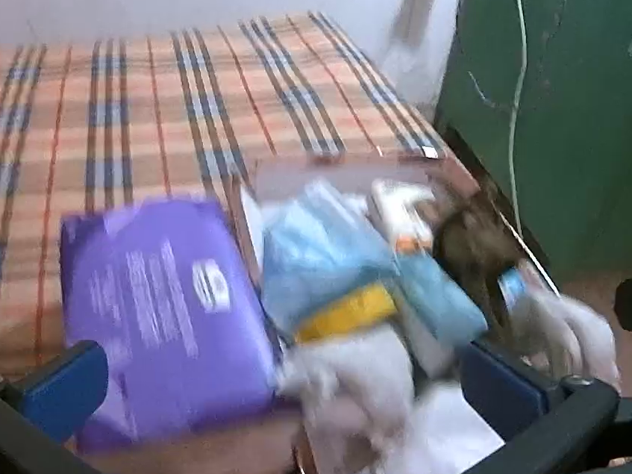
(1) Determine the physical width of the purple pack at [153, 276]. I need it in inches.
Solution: Probably around 3.7 in.
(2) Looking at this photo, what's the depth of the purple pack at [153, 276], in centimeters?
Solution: 26.5 cm from the camera.
